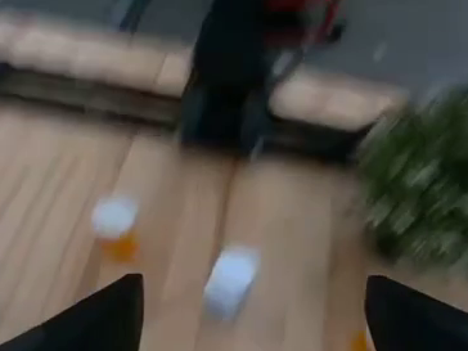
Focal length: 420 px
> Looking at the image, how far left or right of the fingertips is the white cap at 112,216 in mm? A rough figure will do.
Left by 128 mm
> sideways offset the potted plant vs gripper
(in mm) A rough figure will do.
Right by 191 mm
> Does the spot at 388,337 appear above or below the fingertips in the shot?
Below
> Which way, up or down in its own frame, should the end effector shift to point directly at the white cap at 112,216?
Down
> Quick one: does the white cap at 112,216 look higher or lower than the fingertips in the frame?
Higher
